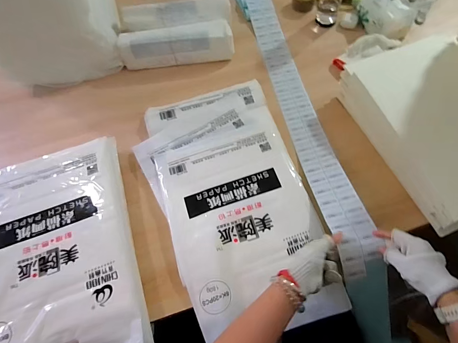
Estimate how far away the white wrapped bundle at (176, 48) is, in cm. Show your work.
Edge pixels: (120, 53), (233, 39)
True size ≈ 31.1 cm
Size in pixels = √((233 - 120)² + (53 - 39)²) = 114 px
Focal length ≈ 280 px
Distance from the camera = focal length · true size / size in pixels = 280 · 31.1 / 114 = 76.4 cm
